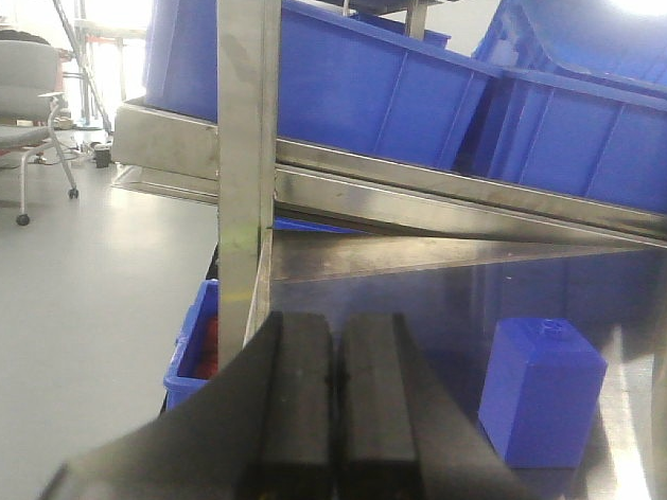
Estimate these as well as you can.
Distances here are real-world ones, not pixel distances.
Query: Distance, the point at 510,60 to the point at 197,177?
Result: approx. 19.0in
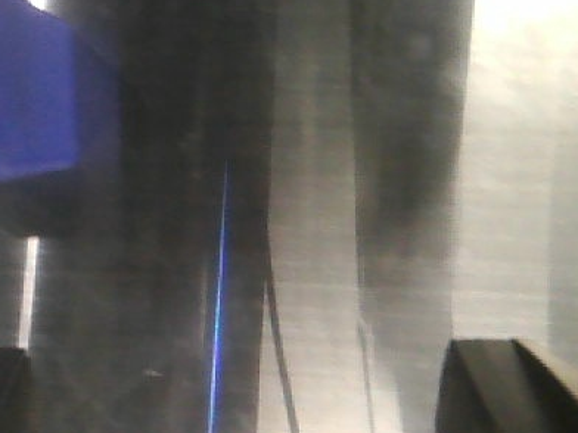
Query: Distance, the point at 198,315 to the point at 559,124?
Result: approx. 4.9in
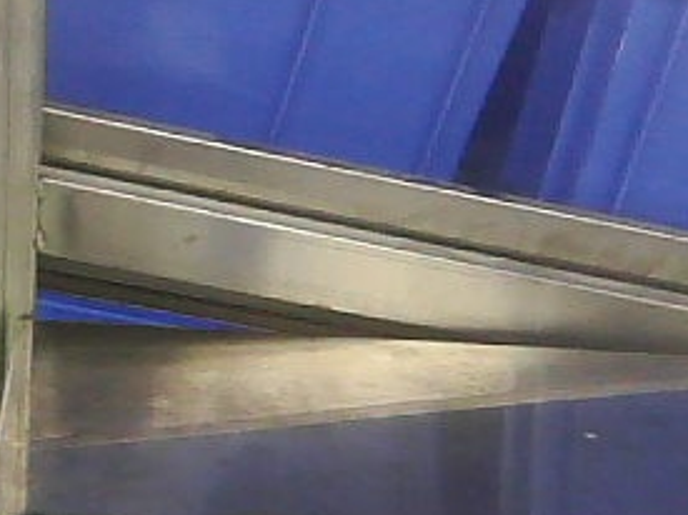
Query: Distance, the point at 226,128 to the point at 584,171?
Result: approx. 7.9in
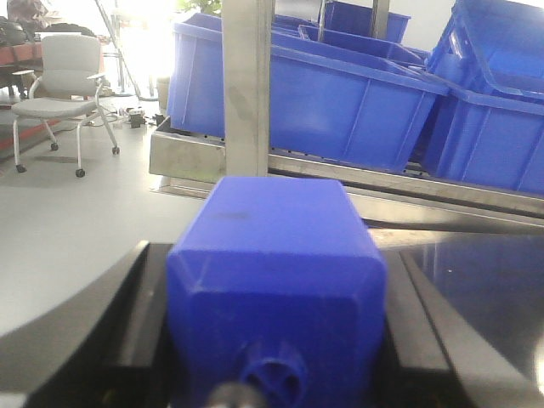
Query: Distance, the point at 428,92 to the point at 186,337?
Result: approx. 28.2in
